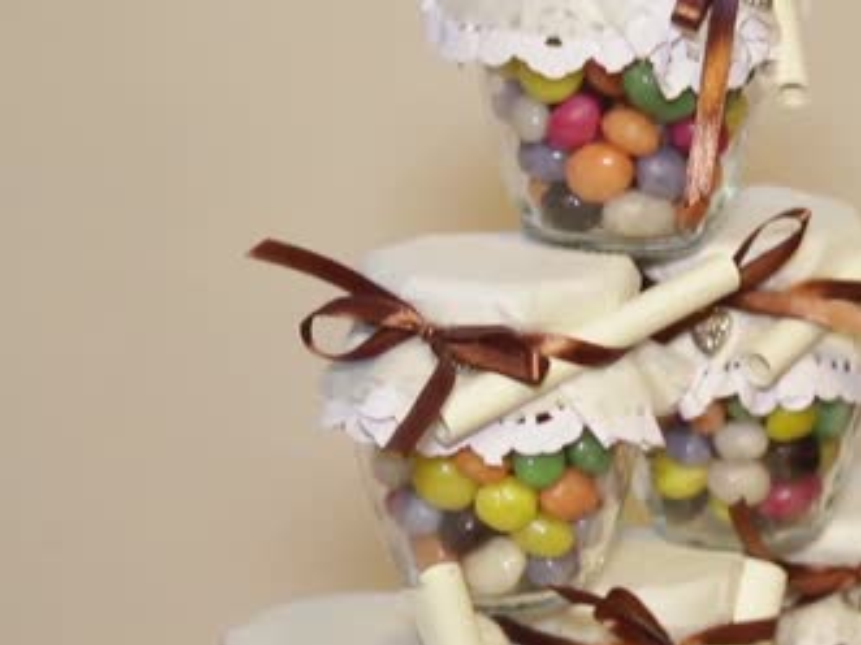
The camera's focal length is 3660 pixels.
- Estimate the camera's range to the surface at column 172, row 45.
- 1023 mm
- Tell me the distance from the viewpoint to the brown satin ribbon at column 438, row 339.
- 813 mm
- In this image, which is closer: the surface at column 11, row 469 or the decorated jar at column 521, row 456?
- the decorated jar at column 521, row 456
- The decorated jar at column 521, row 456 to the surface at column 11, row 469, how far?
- 262 mm
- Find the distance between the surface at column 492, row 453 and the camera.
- 817 mm
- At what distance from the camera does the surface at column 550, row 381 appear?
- 817 mm
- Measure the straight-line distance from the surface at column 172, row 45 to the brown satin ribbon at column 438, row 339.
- 246 mm
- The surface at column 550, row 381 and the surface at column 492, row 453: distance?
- 21 mm
